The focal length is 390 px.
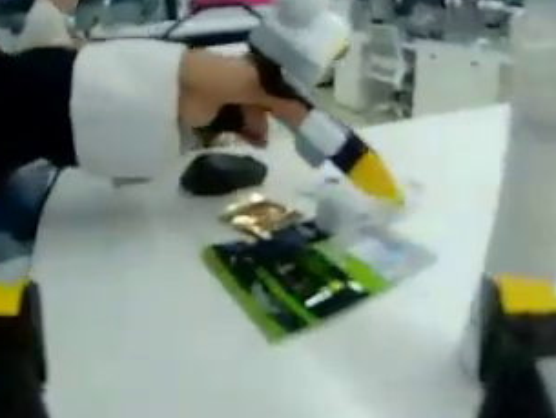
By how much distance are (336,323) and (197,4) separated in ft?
2.501

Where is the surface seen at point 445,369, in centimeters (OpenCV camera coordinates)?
(9.8, 10.1, 20.0)

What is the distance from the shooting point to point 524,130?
136mm

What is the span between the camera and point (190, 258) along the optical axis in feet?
1.004

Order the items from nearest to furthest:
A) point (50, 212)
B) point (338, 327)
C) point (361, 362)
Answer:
point (361, 362) → point (338, 327) → point (50, 212)

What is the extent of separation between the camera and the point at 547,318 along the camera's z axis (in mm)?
78

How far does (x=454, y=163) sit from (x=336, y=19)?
0.306 metres

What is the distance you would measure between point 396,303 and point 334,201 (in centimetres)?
11.4

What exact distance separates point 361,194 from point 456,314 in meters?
0.149

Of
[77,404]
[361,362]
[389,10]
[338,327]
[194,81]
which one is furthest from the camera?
[389,10]

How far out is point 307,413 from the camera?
0.596 ft

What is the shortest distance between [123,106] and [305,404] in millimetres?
229

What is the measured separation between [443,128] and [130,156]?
580mm

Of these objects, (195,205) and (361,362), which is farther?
(195,205)

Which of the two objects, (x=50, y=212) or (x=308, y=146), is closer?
(x=308, y=146)

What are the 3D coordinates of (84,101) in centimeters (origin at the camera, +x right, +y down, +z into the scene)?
(-14.3, -7.4, 24.9)

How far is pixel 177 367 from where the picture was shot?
0.206m

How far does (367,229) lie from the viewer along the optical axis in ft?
1.133

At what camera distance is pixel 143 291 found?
265mm

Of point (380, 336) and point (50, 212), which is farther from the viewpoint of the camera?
point (50, 212)

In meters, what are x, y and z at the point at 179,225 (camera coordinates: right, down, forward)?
(-0.092, 0.017, 0.353)

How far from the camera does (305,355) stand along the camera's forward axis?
0.721 feet

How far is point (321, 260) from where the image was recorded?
0.303 meters
